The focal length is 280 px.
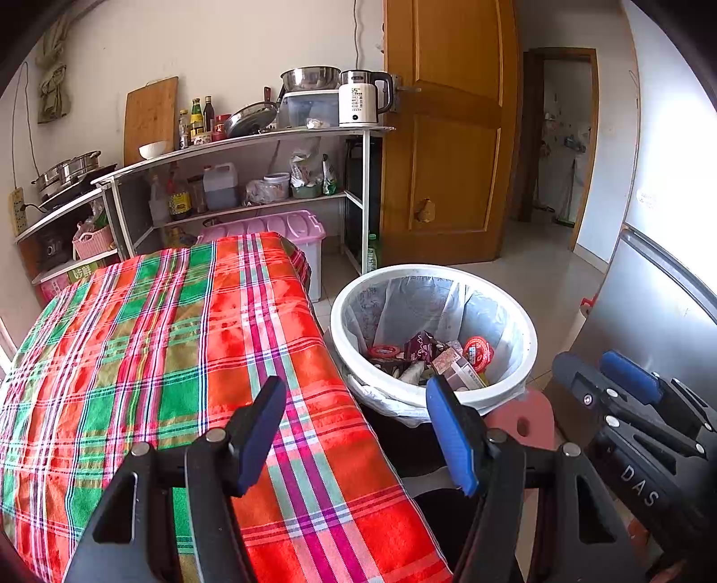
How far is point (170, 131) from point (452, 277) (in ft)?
4.523

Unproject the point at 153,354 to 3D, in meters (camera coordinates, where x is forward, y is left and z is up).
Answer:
(0.247, 0.225, -0.051)

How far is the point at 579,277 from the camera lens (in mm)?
1500

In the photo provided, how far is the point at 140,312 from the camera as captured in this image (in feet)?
1.005

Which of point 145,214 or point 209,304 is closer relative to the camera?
point 209,304

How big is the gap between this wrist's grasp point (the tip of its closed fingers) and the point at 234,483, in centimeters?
8.1

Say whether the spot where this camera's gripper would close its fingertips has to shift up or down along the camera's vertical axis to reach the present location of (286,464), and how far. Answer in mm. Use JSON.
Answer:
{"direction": "down", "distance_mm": 75}

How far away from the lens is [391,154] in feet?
3.510

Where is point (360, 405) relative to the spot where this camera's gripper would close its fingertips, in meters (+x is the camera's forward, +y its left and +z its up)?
(0.108, -0.006, -0.053)

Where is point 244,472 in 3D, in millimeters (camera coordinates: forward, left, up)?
(62, 30, -46)

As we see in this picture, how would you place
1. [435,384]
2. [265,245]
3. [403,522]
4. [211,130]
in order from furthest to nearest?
[211,130] > [265,245] > [403,522] > [435,384]

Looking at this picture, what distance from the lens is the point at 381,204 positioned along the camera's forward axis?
1.225 meters

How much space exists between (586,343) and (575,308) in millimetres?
905

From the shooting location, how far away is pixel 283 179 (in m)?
1.149

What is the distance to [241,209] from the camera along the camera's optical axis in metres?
1.131

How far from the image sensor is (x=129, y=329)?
277mm

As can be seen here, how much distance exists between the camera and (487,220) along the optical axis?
4.515 feet

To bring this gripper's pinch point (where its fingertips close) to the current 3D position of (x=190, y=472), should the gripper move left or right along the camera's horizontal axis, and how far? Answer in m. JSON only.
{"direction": "left", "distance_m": 0.042}

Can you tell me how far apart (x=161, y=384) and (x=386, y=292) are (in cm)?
31.3

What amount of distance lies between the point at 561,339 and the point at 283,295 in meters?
1.233

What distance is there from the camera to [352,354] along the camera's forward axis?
25.4 cm

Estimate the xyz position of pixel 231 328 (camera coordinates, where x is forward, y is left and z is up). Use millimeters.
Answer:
(282, 134, -22)

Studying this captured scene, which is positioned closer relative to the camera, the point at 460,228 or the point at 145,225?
the point at 145,225

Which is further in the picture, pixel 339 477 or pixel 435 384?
pixel 339 477

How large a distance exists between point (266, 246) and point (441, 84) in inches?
44.30

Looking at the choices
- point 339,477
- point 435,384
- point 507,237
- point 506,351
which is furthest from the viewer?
point 507,237

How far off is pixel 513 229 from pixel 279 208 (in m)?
2.033
